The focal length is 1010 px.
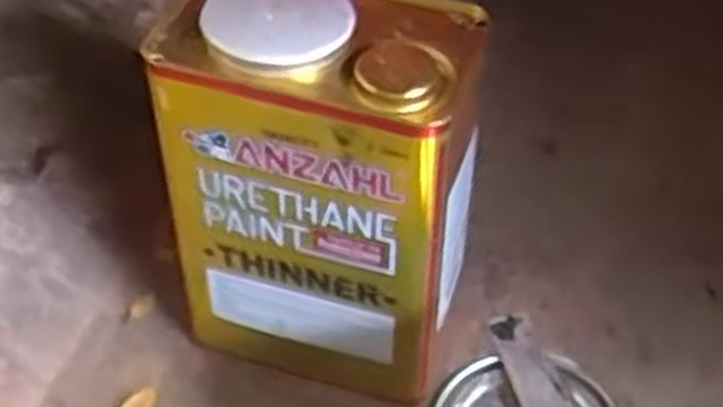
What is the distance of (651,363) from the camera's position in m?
0.66

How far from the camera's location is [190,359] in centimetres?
68.6

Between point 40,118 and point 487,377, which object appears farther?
point 40,118

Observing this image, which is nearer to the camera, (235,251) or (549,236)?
(235,251)

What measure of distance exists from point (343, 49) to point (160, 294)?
0.941 ft

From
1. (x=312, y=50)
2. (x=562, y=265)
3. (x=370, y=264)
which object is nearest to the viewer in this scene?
(x=312, y=50)

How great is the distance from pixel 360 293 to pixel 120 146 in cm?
25.8

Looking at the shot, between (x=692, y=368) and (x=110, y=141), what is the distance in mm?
438

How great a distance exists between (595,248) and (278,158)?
0.996ft

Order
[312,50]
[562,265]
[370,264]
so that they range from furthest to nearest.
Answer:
[562,265], [370,264], [312,50]

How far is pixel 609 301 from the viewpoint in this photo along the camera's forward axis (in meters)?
0.70

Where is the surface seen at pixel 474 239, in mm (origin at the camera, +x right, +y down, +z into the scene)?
(83, 26, 738)

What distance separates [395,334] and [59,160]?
29.8 centimetres

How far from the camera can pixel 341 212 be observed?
1.770ft

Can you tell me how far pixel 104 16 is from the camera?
32.89 inches

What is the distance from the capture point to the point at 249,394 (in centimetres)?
67.5

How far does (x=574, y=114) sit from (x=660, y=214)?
7.58 inches

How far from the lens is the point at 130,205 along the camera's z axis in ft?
2.42

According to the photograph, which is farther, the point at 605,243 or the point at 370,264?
the point at 605,243

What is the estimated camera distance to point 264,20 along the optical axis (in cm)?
51.2

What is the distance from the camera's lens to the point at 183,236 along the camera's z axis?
604 millimetres

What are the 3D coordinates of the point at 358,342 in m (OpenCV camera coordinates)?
(-0.001, 0.083, 0.617)

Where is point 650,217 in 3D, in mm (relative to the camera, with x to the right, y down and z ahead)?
(217, 10, 749)
